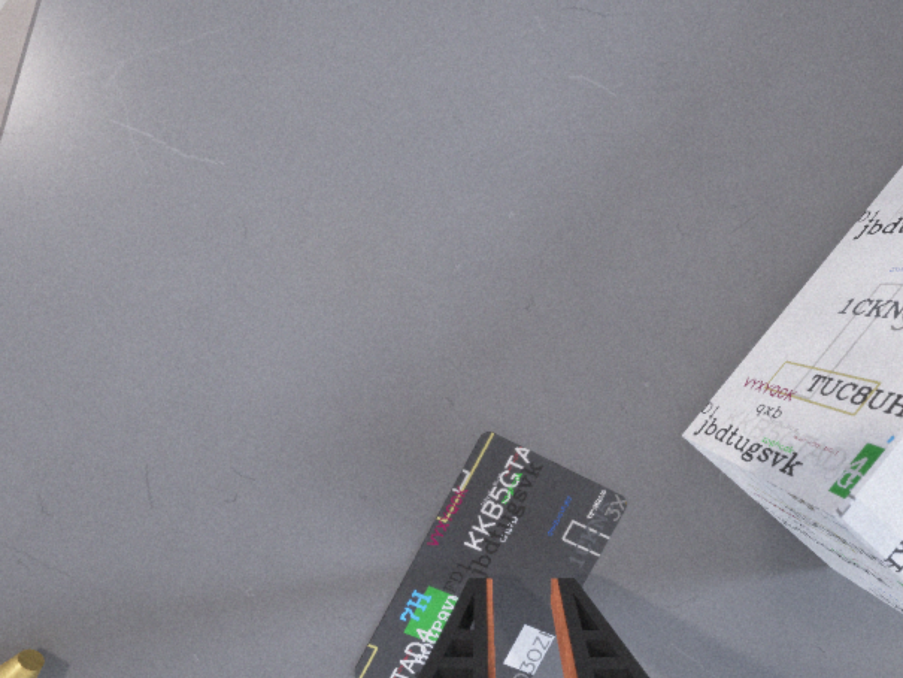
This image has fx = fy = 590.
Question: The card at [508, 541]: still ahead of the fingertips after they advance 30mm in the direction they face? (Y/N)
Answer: N

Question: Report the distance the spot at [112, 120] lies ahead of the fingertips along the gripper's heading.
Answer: Around 8mm to go.

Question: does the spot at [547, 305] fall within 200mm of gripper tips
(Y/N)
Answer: Y

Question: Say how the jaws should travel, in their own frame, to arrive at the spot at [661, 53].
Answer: The move is 40mm to the right, 149mm up and 39mm forward.

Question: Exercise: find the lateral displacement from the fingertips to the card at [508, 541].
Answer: Should be 3mm to the left.

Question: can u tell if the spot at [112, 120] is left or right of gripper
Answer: From what I can see, left.

